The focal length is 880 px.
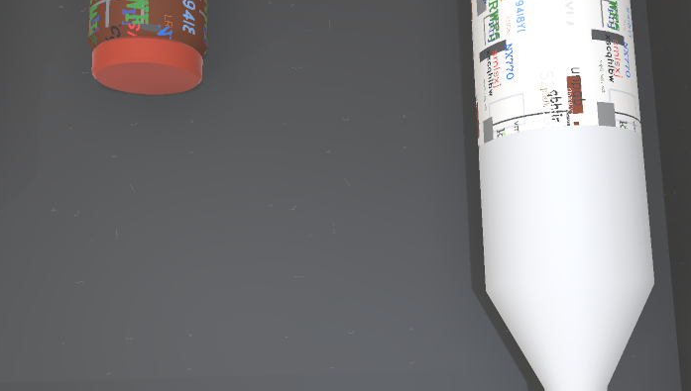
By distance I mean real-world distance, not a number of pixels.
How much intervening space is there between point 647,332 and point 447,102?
179 mm

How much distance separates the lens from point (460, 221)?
0.517 meters

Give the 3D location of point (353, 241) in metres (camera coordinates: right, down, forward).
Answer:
(0.005, 0.027, 0.516)

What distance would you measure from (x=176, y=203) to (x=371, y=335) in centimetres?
13.9

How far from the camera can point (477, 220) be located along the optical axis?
517 mm

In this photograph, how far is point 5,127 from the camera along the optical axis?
53.1 cm

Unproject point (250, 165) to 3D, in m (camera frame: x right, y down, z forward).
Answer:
(-0.057, -0.018, 0.525)

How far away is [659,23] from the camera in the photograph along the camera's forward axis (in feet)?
1.703

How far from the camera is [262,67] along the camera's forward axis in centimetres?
53.7

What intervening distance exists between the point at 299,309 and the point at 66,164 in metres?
0.164

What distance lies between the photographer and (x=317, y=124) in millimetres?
529

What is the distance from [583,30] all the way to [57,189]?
314mm

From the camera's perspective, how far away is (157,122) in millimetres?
531

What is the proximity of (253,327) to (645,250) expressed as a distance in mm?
221

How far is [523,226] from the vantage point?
0.438 metres

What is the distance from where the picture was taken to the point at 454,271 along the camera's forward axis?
51.1 cm

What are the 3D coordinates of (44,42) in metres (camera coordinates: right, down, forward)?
(-0.184, -0.094, 0.541)
